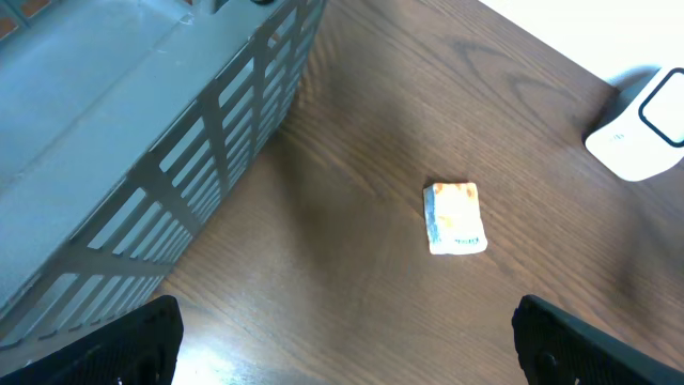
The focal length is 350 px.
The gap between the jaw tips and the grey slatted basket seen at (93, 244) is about 3.9 inches.
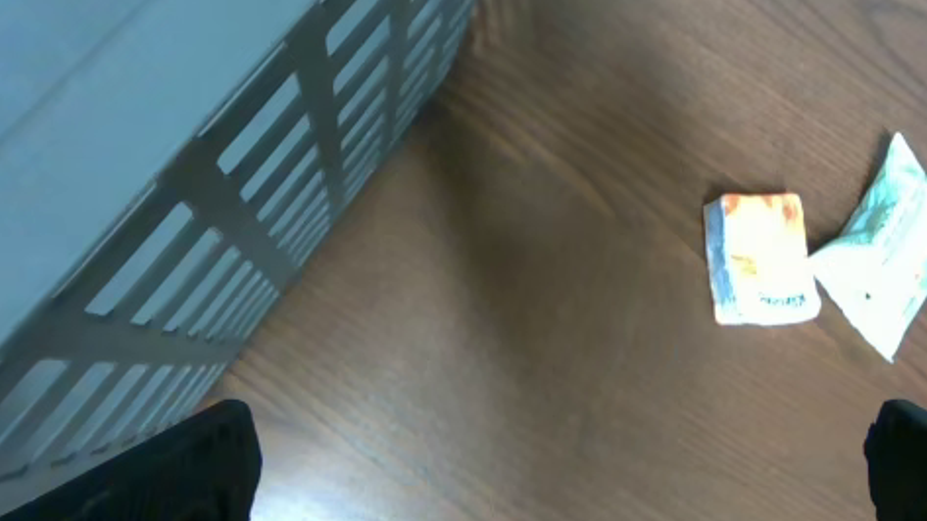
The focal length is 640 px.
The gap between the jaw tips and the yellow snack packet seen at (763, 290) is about 11.5 inches.
